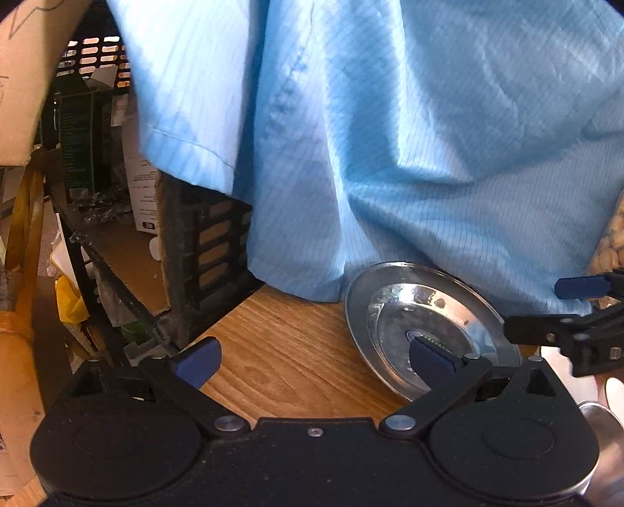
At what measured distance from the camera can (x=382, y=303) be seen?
22.4 centimetres

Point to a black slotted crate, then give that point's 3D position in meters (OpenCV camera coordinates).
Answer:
(207, 242), at (-0.078, -0.020, 0.202)

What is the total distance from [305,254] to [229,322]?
0.069 metres

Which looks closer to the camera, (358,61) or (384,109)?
(358,61)

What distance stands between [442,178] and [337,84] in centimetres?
12.6

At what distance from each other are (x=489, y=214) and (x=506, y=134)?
84mm

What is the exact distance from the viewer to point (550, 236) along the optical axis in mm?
236

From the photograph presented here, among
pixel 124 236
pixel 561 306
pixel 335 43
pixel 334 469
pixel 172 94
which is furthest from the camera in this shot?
pixel 124 236

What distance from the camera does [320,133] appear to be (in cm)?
14.5

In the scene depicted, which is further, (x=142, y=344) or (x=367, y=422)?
(x=142, y=344)

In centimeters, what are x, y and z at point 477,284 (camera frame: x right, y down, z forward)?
(14.5, 1.3, 23.3)

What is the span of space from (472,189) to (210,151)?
243 millimetres

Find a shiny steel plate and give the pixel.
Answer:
[390, 312]

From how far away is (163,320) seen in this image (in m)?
0.207

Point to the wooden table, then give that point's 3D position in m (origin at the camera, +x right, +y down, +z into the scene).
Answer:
(293, 351), at (-0.014, 0.053, 0.184)

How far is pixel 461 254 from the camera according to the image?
227 mm

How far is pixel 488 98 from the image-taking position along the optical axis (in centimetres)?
17.7

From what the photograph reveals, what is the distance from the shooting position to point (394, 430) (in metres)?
0.058

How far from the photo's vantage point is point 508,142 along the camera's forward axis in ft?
0.646

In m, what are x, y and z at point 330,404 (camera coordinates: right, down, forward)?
(0.009, 0.079, 0.159)
